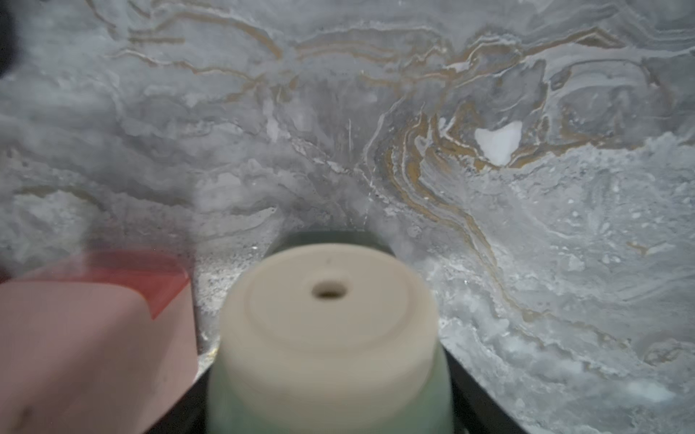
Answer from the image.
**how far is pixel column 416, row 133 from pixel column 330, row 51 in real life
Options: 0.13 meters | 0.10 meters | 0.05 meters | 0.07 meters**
0.05 meters

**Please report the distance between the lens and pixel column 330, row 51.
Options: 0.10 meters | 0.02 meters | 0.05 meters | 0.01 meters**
0.10 meters

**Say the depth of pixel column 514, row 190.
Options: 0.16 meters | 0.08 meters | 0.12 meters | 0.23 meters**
0.12 meters

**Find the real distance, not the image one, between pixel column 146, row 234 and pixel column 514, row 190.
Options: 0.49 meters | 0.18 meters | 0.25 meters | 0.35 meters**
0.18 meters

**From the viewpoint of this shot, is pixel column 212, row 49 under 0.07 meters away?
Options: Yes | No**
No

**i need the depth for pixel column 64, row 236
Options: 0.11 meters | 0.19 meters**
0.11 meters

